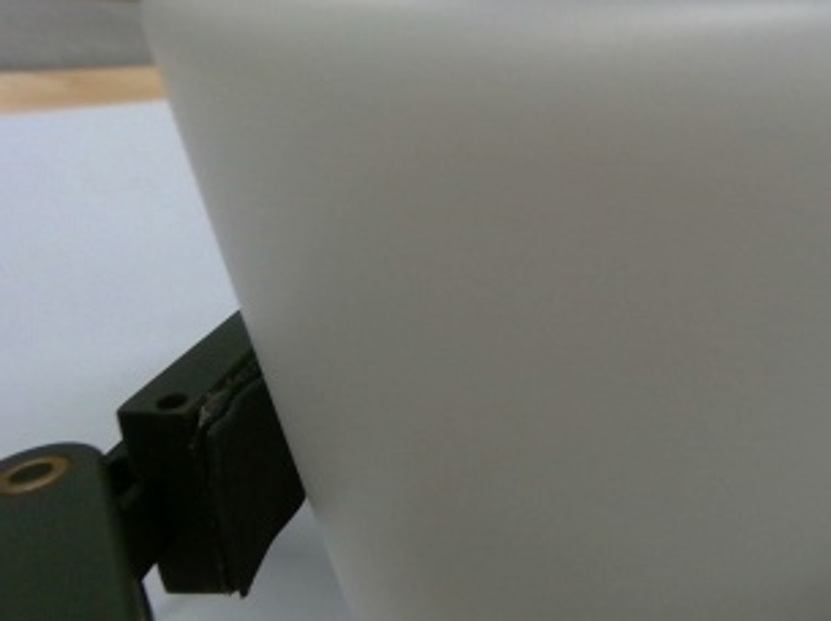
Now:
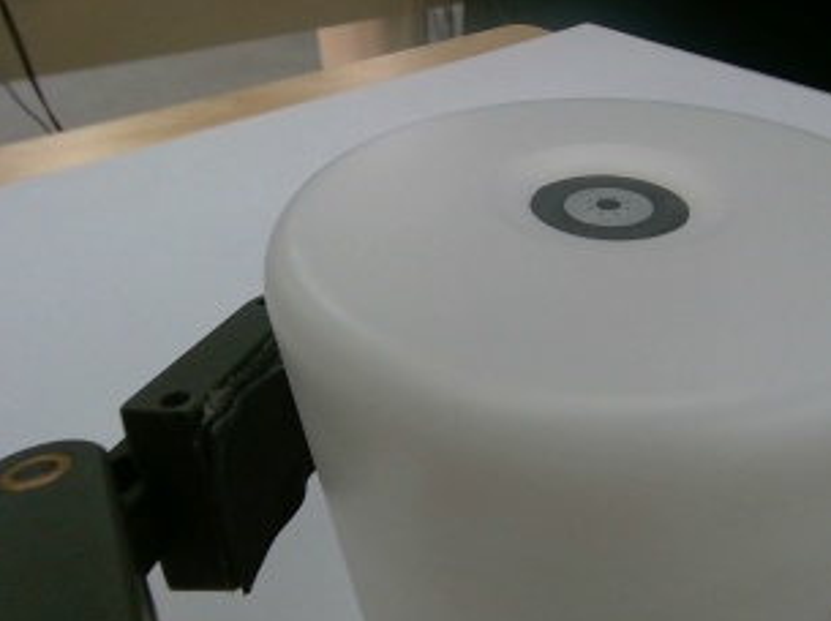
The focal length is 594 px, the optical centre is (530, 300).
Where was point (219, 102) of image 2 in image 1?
[50, 79]
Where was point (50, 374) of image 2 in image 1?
out of view
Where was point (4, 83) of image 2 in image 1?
out of view
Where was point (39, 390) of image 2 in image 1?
out of view
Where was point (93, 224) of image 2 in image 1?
out of view
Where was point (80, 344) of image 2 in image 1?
out of view
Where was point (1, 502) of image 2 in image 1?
on the gripper
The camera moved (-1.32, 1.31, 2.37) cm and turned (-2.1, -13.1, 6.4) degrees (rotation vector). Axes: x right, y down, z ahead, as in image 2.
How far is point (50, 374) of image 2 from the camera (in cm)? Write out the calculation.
In image 1: out of view, so can't triangulate
Depth: about 20.7 cm
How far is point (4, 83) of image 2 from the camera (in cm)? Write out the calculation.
In image 1: out of view, so can't triangulate
Depth: about 121.7 cm
